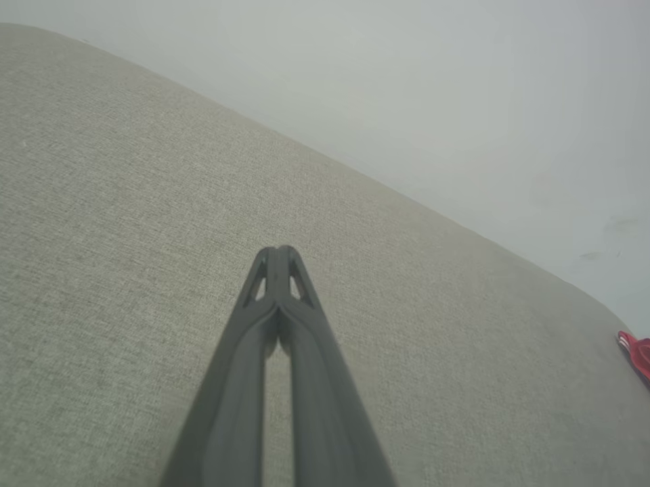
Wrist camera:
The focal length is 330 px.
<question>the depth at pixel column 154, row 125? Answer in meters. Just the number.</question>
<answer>0.295</answer>
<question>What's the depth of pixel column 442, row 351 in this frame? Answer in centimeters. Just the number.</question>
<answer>27.7</answer>
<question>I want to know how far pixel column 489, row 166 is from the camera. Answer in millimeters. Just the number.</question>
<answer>659</answer>
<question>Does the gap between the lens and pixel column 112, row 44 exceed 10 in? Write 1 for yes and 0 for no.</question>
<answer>1</answer>
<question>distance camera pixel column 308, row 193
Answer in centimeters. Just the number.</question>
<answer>34.4</answer>
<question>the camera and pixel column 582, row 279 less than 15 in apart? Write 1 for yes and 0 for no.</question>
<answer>0</answer>
